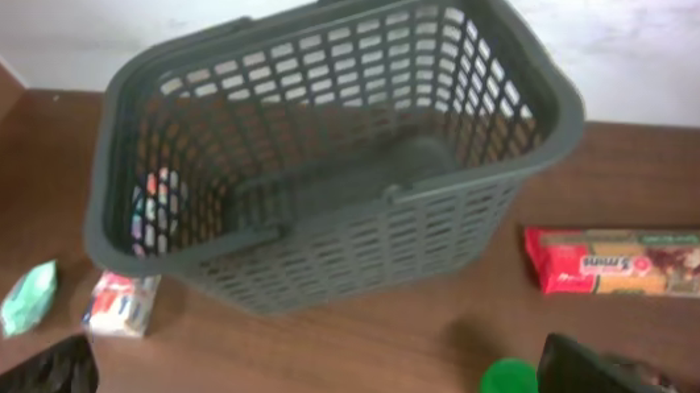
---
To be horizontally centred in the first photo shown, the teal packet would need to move right.
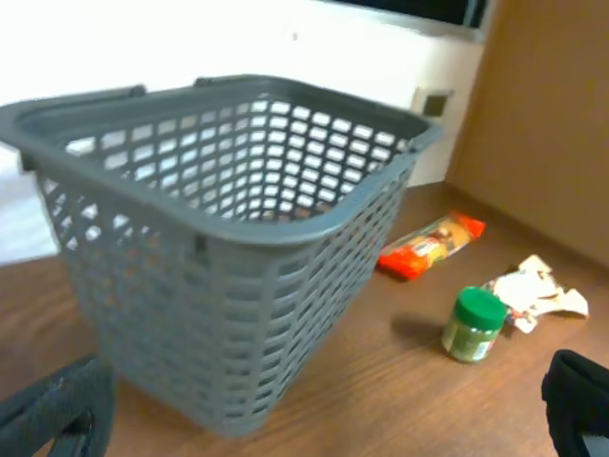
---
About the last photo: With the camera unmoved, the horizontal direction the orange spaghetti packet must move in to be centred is left.
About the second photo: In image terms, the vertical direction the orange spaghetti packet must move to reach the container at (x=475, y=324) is down.
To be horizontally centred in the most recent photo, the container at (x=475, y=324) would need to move left.
